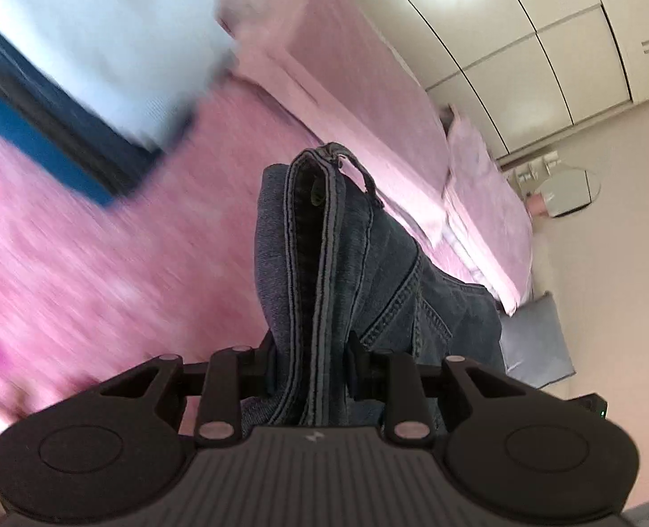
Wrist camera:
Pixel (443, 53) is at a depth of one hundred seventy-four centimetres.
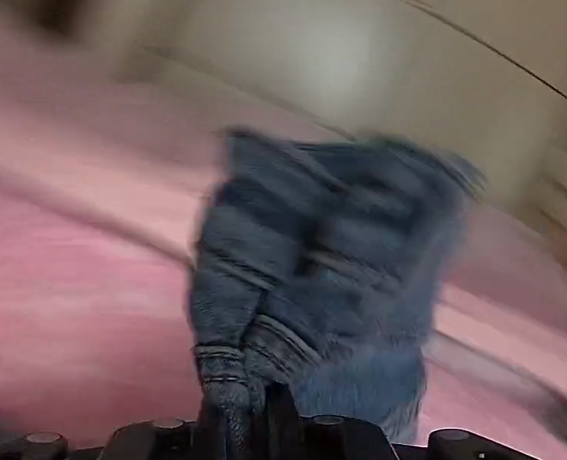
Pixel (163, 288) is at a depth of sixty-five centimetres.
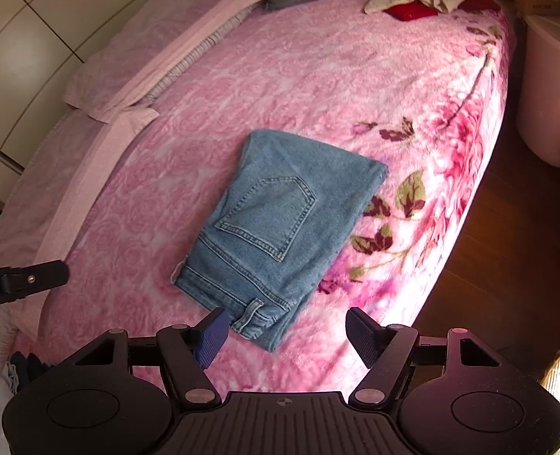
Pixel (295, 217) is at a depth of forty-four centimetres.
